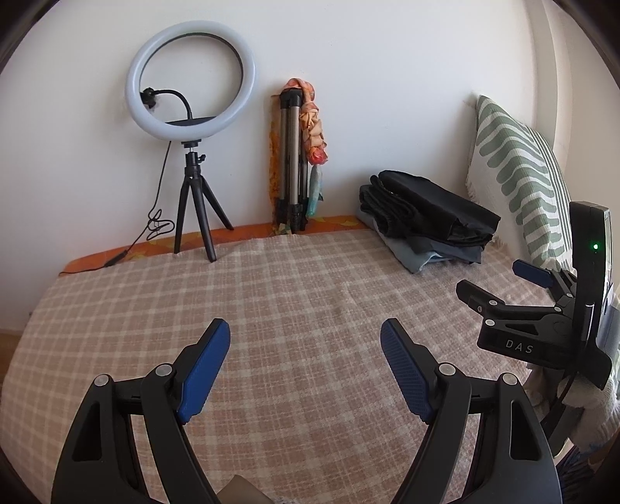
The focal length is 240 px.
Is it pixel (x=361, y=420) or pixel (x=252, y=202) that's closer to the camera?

Pixel (x=361, y=420), it seems.

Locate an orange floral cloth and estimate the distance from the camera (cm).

(x=314, y=124), 40 centimetres

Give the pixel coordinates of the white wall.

(x=388, y=77)

